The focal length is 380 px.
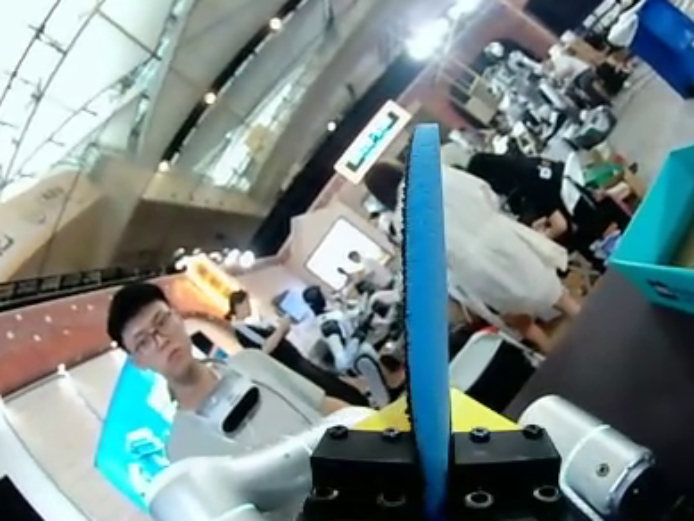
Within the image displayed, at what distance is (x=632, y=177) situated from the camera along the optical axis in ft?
6.63

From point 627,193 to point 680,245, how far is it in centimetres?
183.9

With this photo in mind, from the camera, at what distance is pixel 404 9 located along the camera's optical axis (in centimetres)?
541.0

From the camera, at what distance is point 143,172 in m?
5.04

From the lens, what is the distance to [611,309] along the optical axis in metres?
0.68

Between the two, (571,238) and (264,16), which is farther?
(264,16)

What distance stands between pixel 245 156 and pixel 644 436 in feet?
22.88

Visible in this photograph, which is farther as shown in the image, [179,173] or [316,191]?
[316,191]

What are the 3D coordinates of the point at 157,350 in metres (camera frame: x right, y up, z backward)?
(-0.493, -0.222, -0.854)

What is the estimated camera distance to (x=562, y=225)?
5.256ft

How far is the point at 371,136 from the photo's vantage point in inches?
258.20

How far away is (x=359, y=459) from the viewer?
0.08 meters

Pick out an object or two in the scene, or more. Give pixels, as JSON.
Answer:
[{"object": "insole", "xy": [427, 297]}]

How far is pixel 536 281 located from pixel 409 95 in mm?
5536

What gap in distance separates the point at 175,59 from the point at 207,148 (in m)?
1.76

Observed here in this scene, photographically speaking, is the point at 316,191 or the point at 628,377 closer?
the point at 628,377

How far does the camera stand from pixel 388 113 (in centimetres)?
636.1

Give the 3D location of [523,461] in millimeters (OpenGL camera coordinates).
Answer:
(36, -45, -67)
